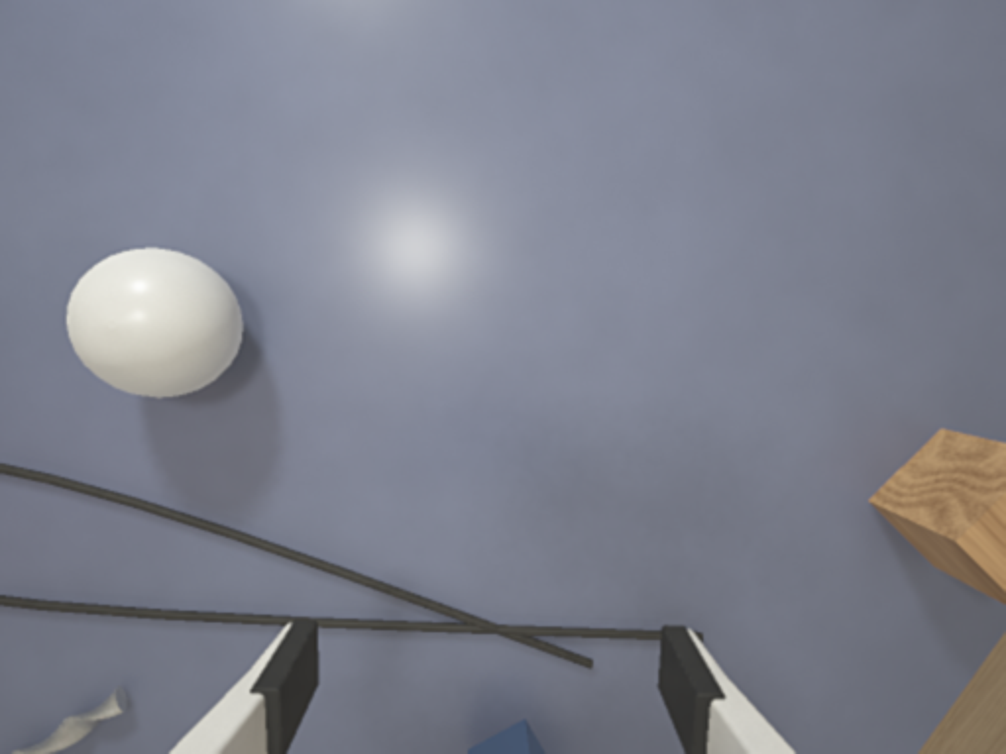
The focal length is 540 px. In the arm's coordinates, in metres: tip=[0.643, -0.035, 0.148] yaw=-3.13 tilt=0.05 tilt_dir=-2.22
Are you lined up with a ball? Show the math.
Ball: at (154, 323)
Going straight down, the gripper lands at: (485, 523)
Gap right in the picture ≈ -0.115 m
Gap up in the picture ≈ 0.091 m
Picture right, in the arm's axes = (cos(yaw), sin(yaw)) = (cos(-3.13), sin(-3.13)) = (-1.000, -0.012)
Picture up, in the arm's axes = (-sin(yaw), cos(yaw)) = (0.012, -1.000)
Move = gap right * picture right + gap up * picture up = -0.115 * (-1.000, -0.012) + 0.091 * (0.012, -1.000) = (0.116, -0.090) m
Goal = tip + move = (0.643, -0.035) + (0.116, -0.090) = (0.759, -0.125) m
Length of the move = sqrt(0.116^2 + (-0.090)^2) = 0.147 m
Lined up (within 0.02 m)? 0.147 >= 0.02, so no
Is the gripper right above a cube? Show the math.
Cube: at (953, 507)
Going straight down, the gripper lands at: (485, 523)
Gap right in the picture ≈ 0.192 m
Gap up in the picture ≈ 0.022 m
Picture right, in the arm's axes = (cos(yaw), sin(yaw)) = (cos(-3.13), sin(-3.13)) = (-1.000, -0.012)
Picture up, in the arm's axes = (-sin(yaw), cos(yaw)) = (0.012, -1.000)
Move = gap right * picture right + gap up * picture up = 0.192 * (-1.000, -0.012) + 0.022 * (0.012, -1.000) = (-0.192, -0.024) m
Goal = tip + move = (0.643, -0.035) + (-0.192, -0.024) = (0.451, -0.059) m
Length of the move = sqrt((-0.192)^2 + (-0.024)^2) = 0.193 m
Lined up (within 0.02 m)? 0.193 >= 0.02, so no
